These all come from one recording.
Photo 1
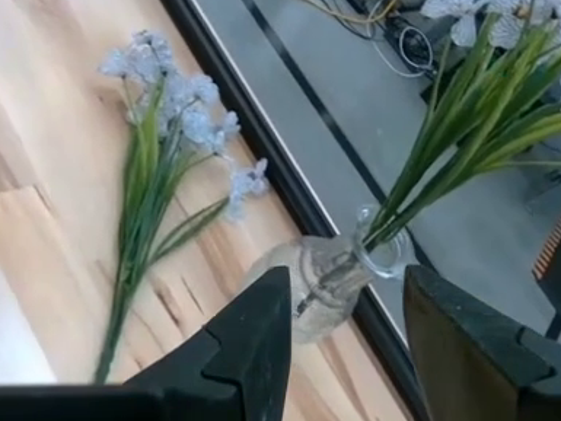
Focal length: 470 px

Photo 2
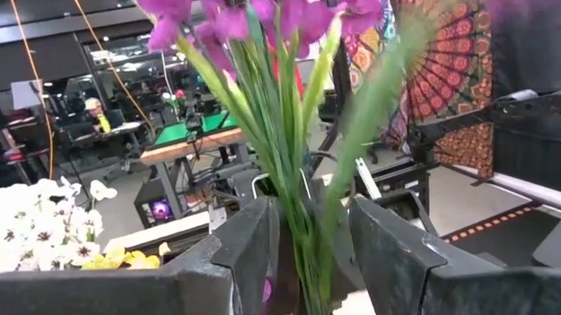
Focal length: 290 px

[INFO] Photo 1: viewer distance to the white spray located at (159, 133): 37 cm.
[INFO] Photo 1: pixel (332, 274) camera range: 30 cm.
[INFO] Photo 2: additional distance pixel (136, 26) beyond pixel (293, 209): 358 cm.
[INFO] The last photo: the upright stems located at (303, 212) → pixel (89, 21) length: 447 cm.
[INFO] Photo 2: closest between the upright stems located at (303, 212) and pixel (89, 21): The upright stems located at (303, 212).
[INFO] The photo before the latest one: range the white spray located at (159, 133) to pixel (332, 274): 18 cm.
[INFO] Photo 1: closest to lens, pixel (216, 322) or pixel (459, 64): Pixel (216, 322).
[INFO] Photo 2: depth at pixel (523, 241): 166 cm.
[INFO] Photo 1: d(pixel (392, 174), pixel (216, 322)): 210 cm.
